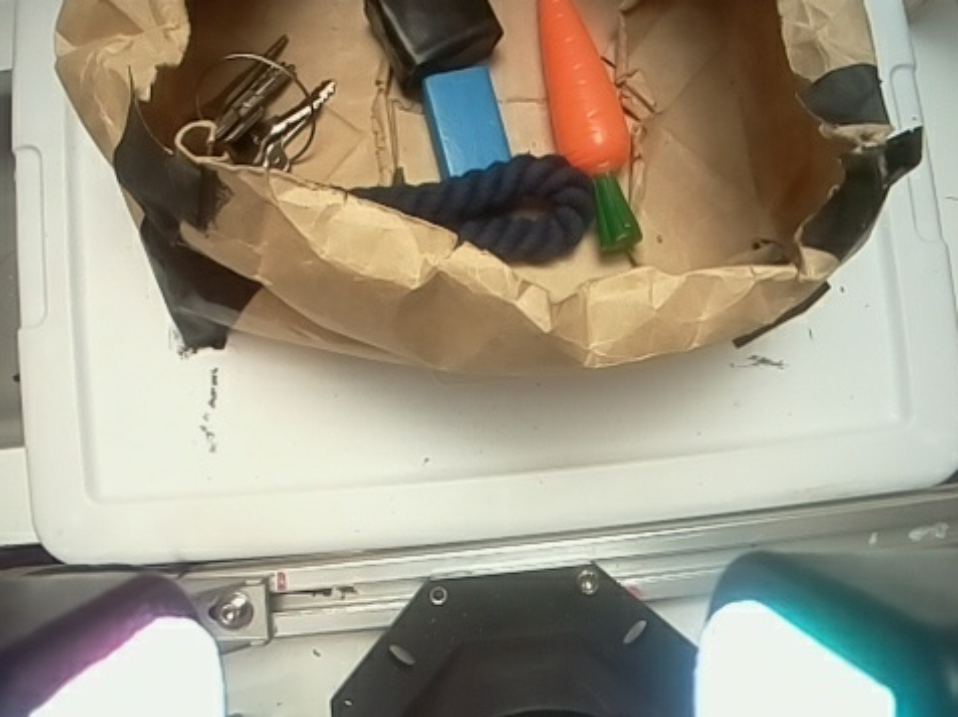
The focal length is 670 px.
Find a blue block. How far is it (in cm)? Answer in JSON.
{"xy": [470, 119], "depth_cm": 27.5}
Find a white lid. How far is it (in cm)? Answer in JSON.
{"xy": [491, 434], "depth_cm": 28.0}
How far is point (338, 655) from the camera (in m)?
0.275
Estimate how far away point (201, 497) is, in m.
0.280
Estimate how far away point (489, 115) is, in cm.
27.6
